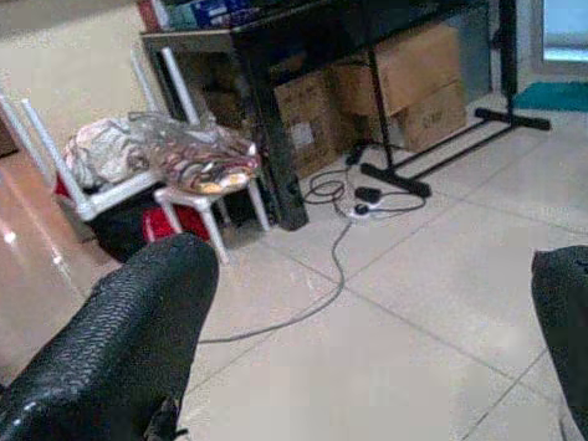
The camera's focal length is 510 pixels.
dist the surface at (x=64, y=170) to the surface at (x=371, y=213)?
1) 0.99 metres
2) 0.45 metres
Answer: 1) 0.99 metres
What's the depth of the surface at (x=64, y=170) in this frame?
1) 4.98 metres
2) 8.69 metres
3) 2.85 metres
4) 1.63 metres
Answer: 4) 1.63 metres
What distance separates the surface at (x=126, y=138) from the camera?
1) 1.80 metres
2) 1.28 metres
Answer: 1) 1.80 metres
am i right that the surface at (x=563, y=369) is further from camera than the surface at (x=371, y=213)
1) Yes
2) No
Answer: 2) No
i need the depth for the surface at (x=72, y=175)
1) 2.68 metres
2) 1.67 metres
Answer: 2) 1.67 metres
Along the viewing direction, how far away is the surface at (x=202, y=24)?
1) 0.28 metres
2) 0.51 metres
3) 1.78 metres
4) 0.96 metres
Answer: 3) 1.78 metres
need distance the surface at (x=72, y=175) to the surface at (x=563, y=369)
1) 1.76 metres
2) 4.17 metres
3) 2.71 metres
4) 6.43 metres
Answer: 1) 1.76 metres
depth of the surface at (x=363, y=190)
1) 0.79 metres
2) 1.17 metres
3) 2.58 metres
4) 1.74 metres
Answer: 4) 1.74 metres
